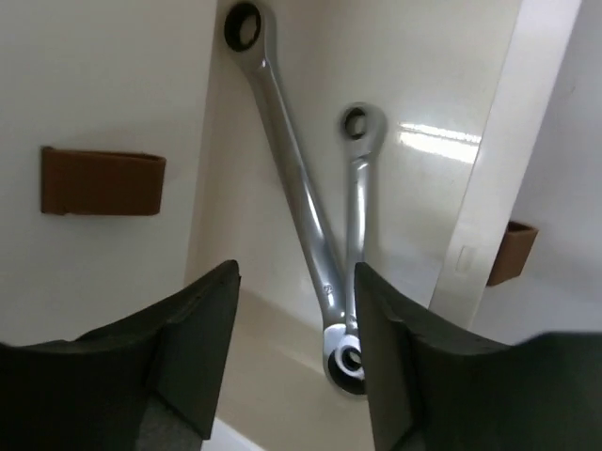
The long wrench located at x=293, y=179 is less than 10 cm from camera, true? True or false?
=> false
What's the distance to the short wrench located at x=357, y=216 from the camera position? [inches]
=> ~8.2 in
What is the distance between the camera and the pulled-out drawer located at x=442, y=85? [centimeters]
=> ~17.8 cm
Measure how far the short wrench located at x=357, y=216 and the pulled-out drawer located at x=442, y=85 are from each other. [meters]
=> ~0.080 m
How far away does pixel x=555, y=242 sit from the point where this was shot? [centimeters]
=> ~16.5 cm
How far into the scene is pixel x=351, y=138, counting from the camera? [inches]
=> ~8.0 in
